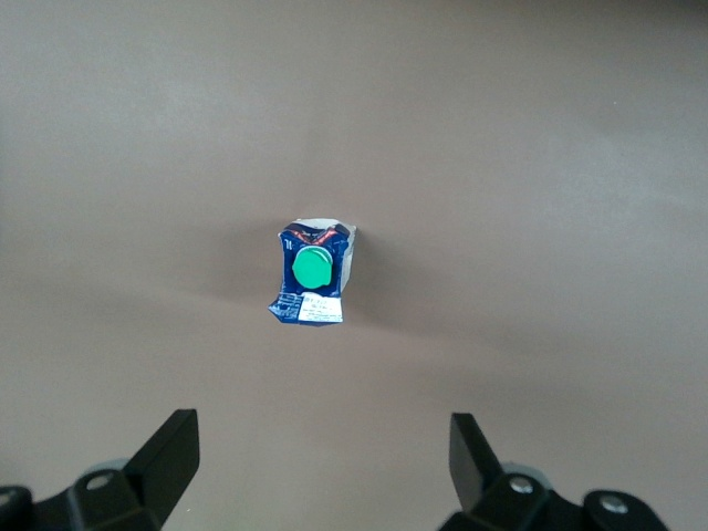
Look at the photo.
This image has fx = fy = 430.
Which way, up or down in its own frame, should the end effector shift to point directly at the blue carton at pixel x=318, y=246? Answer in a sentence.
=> In gripper coordinates, pointing straight at the blue carton at pixel x=318, y=246 requires the gripper to move up.
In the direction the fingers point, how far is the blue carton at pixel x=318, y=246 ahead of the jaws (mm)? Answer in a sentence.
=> Along the tool axis, the blue carton at pixel x=318, y=246 sits beyond the tool tip by 197 millimeters.
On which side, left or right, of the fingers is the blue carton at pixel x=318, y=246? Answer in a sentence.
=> With respect to the fingers, the blue carton at pixel x=318, y=246 is located on the left.
